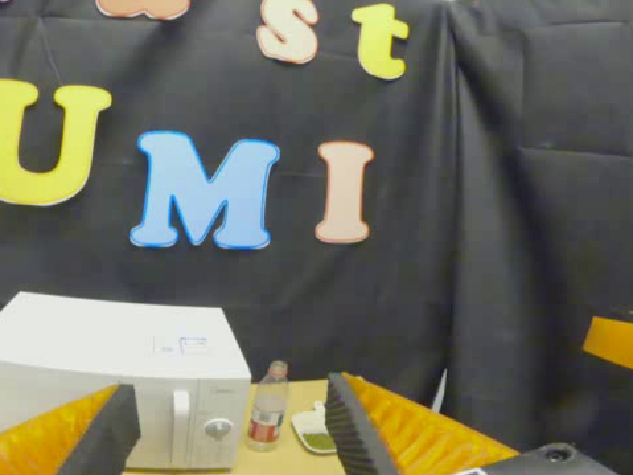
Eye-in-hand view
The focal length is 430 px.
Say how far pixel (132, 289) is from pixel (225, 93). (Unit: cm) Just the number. 64
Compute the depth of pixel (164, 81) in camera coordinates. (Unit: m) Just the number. 0.95
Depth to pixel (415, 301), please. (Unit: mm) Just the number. 1378
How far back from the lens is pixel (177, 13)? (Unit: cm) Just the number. 95
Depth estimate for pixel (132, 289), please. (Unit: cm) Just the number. 100
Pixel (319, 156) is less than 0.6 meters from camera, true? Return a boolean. false
